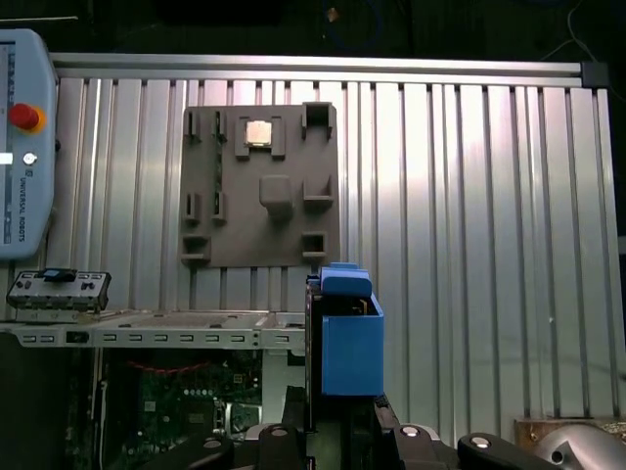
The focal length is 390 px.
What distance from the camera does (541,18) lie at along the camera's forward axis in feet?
4.671

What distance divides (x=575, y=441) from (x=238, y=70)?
2.098ft

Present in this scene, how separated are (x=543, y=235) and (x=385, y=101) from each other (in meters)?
0.282

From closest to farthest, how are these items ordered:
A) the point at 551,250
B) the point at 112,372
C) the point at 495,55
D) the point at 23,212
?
the point at 112,372, the point at 23,212, the point at 551,250, the point at 495,55

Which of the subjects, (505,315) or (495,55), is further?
(495,55)

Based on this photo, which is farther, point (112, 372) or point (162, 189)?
point (162, 189)

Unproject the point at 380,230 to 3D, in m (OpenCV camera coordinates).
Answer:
(0.090, -0.012, 0.517)

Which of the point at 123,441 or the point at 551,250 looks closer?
the point at 123,441

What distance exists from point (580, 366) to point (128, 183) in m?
0.648

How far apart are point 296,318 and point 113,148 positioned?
33.4 cm

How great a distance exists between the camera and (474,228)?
0.519 meters

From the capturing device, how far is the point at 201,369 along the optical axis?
0.476 meters

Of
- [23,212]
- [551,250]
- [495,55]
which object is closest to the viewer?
[23,212]

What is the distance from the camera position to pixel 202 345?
0.330 meters

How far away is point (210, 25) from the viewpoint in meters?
1.377

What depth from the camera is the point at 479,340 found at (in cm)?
50.6

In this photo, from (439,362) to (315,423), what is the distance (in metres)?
0.422

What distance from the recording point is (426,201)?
1.711 feet

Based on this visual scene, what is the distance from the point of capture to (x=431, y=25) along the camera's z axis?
140.6cm

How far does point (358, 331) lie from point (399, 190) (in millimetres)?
424

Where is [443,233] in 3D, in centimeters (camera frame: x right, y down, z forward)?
(17.5, -0.8, 51.8)

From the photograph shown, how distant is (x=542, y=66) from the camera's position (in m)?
0.544

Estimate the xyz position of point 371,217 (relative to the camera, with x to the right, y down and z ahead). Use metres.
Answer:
(0.077, -0.029, 0.518)
